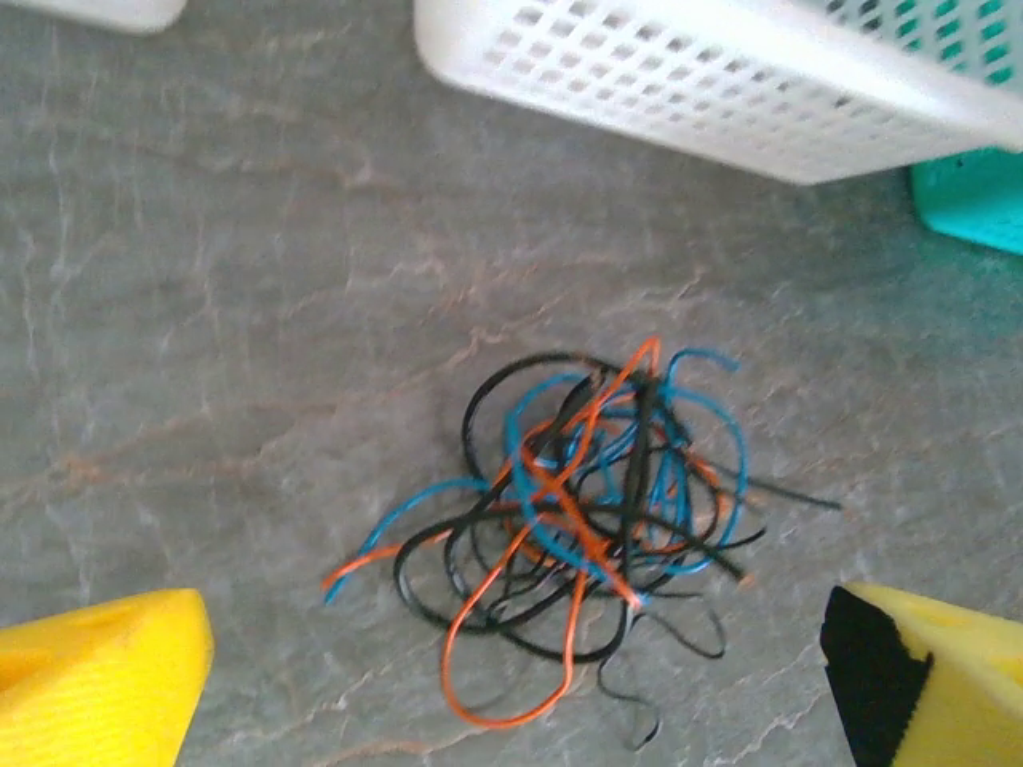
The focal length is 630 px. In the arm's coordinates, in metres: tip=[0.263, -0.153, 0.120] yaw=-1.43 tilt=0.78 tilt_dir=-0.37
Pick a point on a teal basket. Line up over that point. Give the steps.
Teal basket: at (967, 195)
Where the gripper would land: (362, 568)
Error right in the image: about 0.273 m
Error up in the image: about 0.160 m
Image right, in the arm's axes = (cos(yaw), sin(yaw)) = (cos(-1.43), sin(-1.43)) = (0.140, -0.990)
Image up, in the arm's axes = (-sin(yaw), cos(yaw)) = (0.990, 0.140)
Move = error right * image right + error up * image up = 0.273 * (0.140, -0.990) + 0.160 * (0.990, 0.140) = (0.197, -0.248) m
New position = tip + move = (0.263, -0.153) + (0.197, -0.248) = (0.460, -0.401) m
Length of the move = sqrt(0.197^2 + (-0.248)^2) = 0.317 m
Lined up already (within 0.02 m)? 0.317 >= 0.02, so no
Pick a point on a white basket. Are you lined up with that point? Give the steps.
White basket: at (784, 56)
Where the gripper would land: (362, 568)
Error right in the image: about 0.077 m
Error up in the image: about 0.123 m
Image right, in the arm's axes = (cos(yaw), sin(yaw)) = (cos(-1.43), sin(-1.43)) = (0.140, -0.990)
Image up, in the arm's axes = (-sin(yaw), cos(yaw)) = (0.990, 0.140)
Move = error right * image right + error up * image up = 0.077 * (0.140, -0.990) + 0.123 * (0.990, 0.140) = (0.133, -0.059) m
New position = tip + move = (0.263, -0.153) + (0.133, -0.059) = (0.396, -0.212) m
Length of the move = sqrt(0.133^2 + (-0.059)^2) = 0.145 m
Lined up (within 0.02 m)? 0.145 >= 0.02, so no
